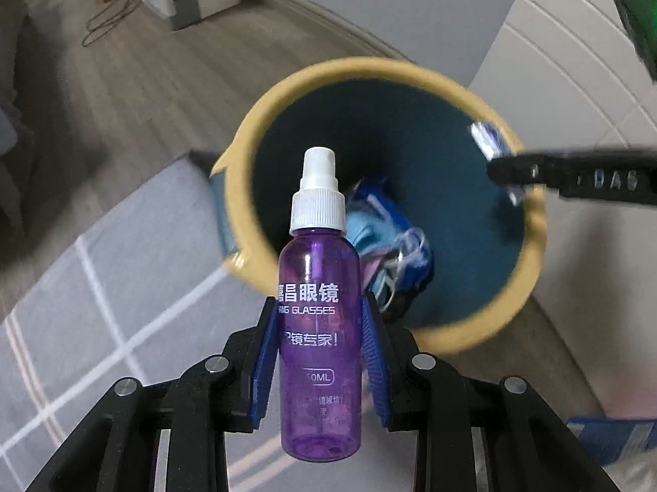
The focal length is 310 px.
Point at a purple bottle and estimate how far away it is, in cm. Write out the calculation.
Location: (320, 269)
Edges: (279, 305), (360, 303)
Size in the image = √((360 − 279)² + (305 − 303)²) = 81 px
True size ≈ 2.9 cm
Distance from the camera = focal length × true size ÷ size in the image = 310 × 2.9 ÷ 81 = 11.1 cm
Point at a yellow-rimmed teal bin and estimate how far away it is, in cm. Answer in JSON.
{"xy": [395, 119], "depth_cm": 31.6}
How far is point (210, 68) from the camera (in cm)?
61.9
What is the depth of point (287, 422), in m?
0.094
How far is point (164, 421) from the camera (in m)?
0.062
